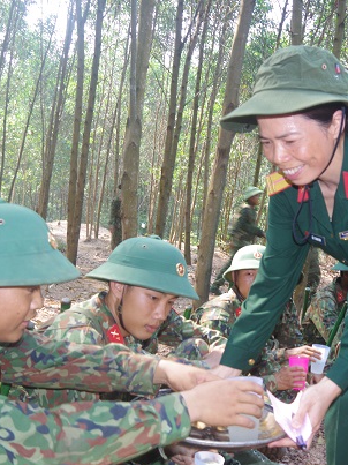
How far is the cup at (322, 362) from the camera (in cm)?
205.0
